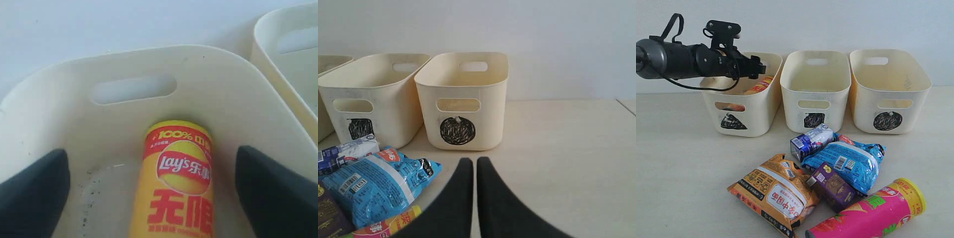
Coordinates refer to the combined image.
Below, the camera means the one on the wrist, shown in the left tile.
> Distance between the point at x=85, y=51 and the yellow chip tube seen at x=179, y=199 please
I'd say 13.3 centimeters.
> delta depth the point at x=225, y=232 vs the point at x=12, y=186?
I'd say 15.8 centimeters.
> Does the point at x=121, y=29 lie beyond 8.8 centimeters of the camera? True or false?
True
> Checking: how far is the point at x=225, y=232 from the point at x=121, y=29?
Just about 19.1 centimeters.
> distance the point at x=228, y=62 and the point at x=135, y=80
I'd say 8.6 centimeters.
> Depth reading at the yellow chip tube seen at x=179, y=199?
Close to 19.6 centimeters.
